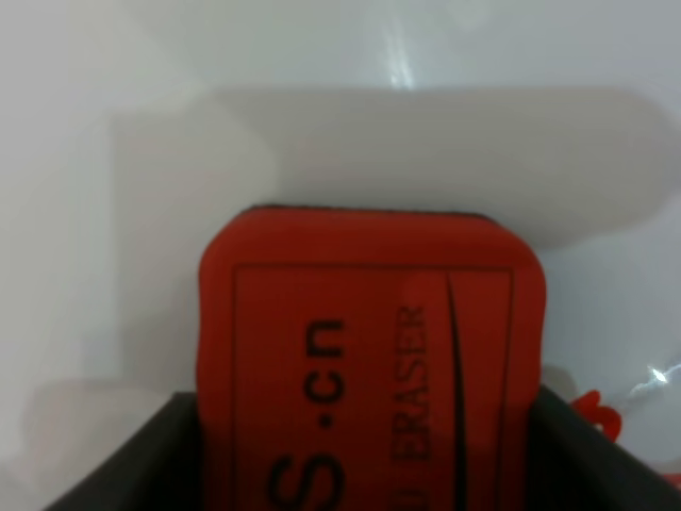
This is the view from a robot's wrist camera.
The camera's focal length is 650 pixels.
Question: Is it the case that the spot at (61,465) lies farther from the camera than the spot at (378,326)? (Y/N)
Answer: Y.

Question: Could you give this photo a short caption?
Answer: Red board eraser between dark gripper fingers

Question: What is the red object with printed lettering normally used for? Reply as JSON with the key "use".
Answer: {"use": "wiping marks off a writing board"}

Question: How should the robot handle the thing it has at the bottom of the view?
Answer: Grip it firmly by its two opposite sides and keep its wiping face clean.

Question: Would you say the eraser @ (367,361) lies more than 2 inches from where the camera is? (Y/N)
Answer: Y.

